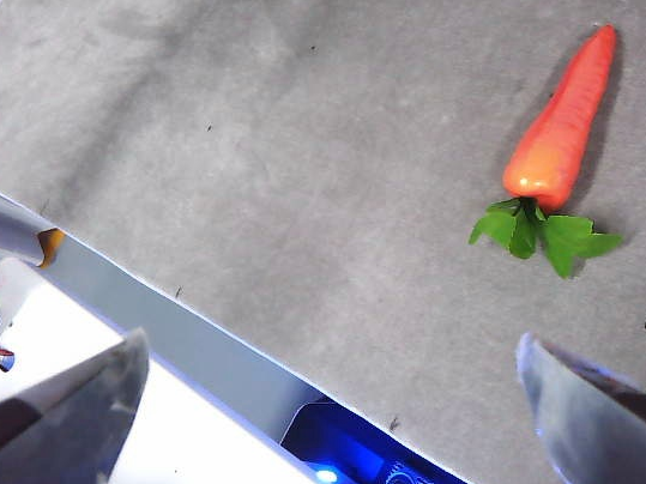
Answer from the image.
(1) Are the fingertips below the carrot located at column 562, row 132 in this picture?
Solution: yes
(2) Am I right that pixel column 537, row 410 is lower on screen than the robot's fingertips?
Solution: yes
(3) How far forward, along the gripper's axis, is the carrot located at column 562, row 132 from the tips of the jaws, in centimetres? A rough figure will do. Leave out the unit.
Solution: 23
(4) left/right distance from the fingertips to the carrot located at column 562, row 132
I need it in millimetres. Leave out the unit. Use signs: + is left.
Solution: -143
